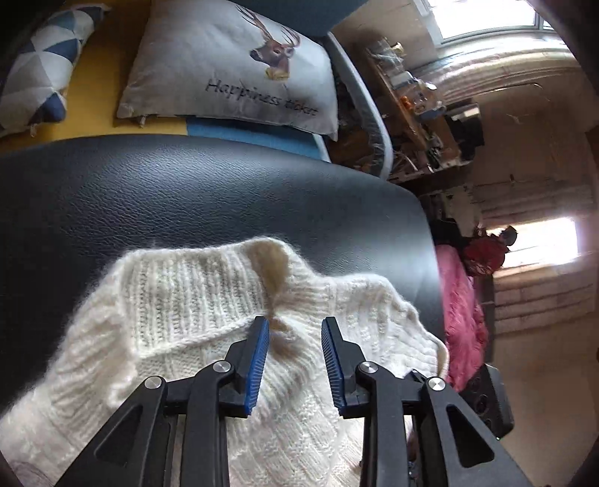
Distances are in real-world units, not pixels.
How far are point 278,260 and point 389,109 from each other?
969mm

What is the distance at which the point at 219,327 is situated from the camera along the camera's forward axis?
10.9 centimetres

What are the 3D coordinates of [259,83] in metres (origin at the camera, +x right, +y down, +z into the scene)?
(-0.065, -0.326, 0.326)

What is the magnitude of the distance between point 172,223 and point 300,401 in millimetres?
131

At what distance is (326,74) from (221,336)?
0.60 metres

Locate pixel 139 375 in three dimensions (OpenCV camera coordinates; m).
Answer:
(-0.066, 0.049, 0.074)

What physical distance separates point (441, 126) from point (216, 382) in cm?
217.7

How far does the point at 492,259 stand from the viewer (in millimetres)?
1517

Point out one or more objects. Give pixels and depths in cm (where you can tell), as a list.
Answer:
- blue-triangle pillow (37, 64)
- white deer pillow (232, 64)
- black table (232, 187): 14.1 cm

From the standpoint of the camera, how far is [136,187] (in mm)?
96

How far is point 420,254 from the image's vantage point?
44.4 centimetres

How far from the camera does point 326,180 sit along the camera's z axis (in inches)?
8.70

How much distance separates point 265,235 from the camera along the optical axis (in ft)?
0.51

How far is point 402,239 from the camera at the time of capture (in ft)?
1.17

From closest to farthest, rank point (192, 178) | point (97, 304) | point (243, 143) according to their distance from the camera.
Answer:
point (97, 304), point (192, 178), point (243, 143)

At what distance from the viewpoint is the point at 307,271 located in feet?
0.47

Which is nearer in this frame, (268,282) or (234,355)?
(234,355)

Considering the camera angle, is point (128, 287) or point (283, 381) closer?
point (128, 287)
